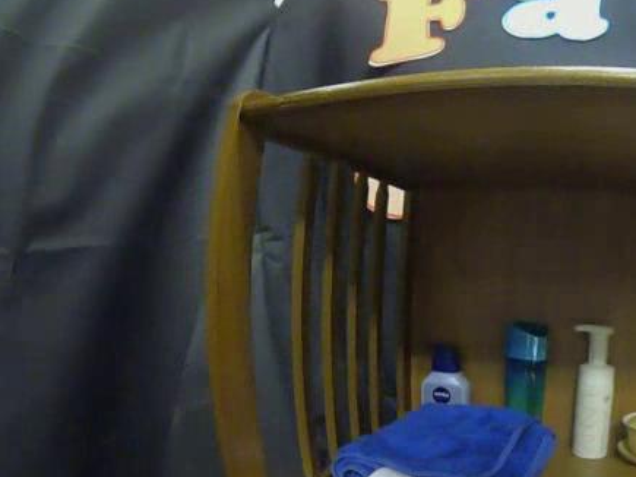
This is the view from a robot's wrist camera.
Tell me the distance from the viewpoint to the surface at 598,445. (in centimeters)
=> 49.2 centimeters
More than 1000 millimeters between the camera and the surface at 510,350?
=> No
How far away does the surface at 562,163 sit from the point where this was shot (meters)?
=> 0.474 meters
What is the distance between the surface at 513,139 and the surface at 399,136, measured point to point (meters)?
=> 0.110 meters
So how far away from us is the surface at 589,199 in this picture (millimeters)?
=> 586 millimeters
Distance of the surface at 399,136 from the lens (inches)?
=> 18.2 inches
